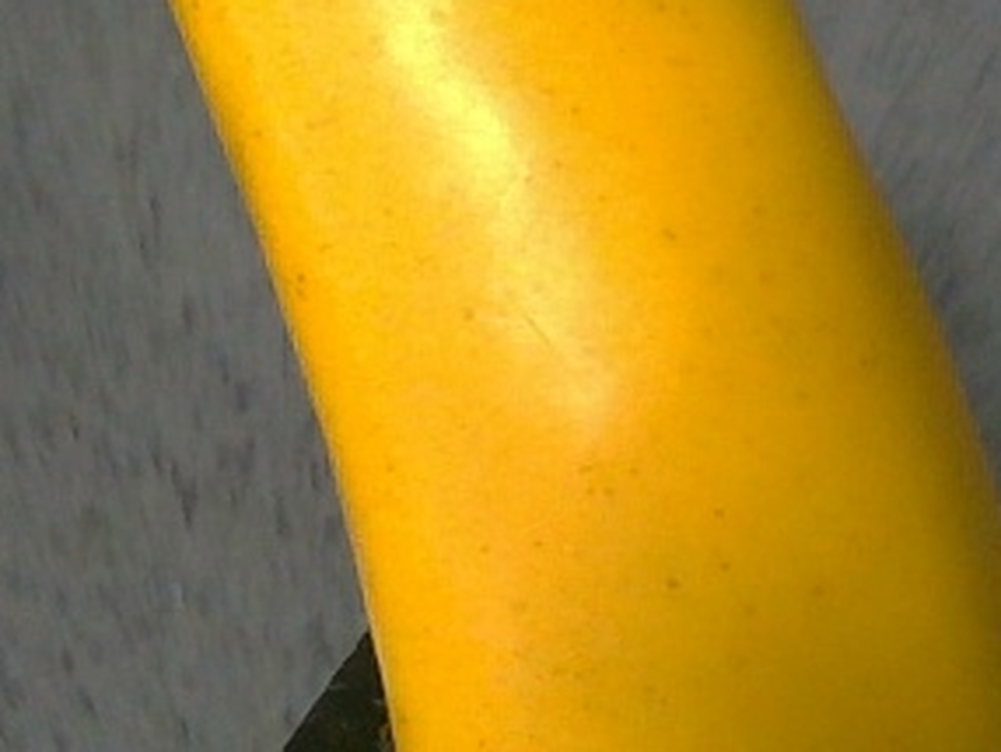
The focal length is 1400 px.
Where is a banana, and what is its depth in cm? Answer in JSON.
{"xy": [701, 627], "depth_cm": 6.6}
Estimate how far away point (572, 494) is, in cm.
6.7
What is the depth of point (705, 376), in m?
0.068
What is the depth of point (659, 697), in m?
0.065
